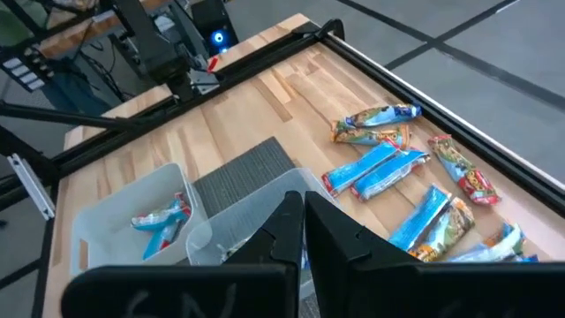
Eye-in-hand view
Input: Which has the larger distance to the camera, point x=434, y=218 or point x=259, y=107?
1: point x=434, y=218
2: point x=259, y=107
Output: 2: point x=259, y=107
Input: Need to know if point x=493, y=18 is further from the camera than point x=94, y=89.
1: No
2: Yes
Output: 2: Yes
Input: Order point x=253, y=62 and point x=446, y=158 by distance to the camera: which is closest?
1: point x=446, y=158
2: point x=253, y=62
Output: 1: point x=446, y=158
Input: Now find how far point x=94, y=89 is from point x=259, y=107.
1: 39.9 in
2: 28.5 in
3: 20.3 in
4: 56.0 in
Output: 4: 56.0 in
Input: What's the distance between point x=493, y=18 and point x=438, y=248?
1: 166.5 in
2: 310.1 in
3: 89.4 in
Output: 3: 89.4 in
